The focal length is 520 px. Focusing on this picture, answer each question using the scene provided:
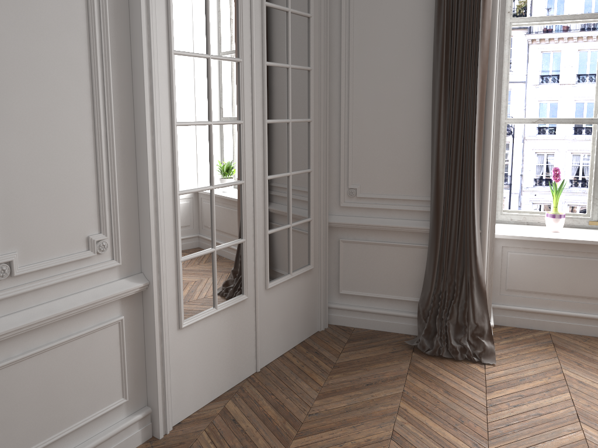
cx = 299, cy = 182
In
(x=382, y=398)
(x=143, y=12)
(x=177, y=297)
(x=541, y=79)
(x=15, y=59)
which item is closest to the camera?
(x=15, y=59)

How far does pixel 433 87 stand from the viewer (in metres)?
3.34

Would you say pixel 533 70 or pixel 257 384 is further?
pixel 533 70

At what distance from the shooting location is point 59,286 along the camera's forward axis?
208cm

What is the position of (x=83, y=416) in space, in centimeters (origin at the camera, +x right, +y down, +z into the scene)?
(-92, 100, 220)

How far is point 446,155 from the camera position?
11.0 ft

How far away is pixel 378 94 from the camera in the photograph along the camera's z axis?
139 inches

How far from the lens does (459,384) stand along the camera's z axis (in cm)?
297

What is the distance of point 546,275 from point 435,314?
2.93ft

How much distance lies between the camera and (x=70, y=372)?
214 cm

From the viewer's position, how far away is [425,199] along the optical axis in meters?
3.50

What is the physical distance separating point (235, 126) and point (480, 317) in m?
1.99

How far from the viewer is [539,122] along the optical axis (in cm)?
382

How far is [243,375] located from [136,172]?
55.7 inches

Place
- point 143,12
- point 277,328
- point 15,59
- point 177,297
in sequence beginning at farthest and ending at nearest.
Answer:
point 277,328
point 177,297
point 143,12
point 15,59

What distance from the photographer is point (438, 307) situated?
11.3 ft

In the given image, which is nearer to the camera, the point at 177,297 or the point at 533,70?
the point at 177,297

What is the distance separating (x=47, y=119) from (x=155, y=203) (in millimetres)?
595

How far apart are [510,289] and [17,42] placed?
135 inches

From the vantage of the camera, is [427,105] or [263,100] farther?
[427,105]

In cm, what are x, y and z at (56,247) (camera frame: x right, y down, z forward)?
(-96, 26, 206)

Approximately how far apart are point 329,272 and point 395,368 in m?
0.88

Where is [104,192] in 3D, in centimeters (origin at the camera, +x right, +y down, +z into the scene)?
(-83, 4, 220)
